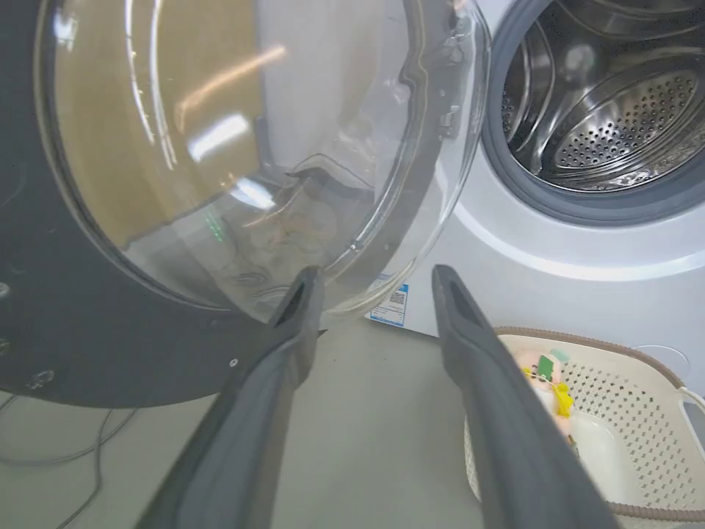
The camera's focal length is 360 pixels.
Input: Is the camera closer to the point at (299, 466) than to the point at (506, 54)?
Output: No
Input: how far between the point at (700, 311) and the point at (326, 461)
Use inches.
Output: Approx. 22.9 inches
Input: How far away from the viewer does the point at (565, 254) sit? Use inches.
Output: Approx. 19.7 inches
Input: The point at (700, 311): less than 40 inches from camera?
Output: Yes
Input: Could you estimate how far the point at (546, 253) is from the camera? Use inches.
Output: Approx. 20.1 inches
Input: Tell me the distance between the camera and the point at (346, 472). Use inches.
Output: Approx. 20.6 inches
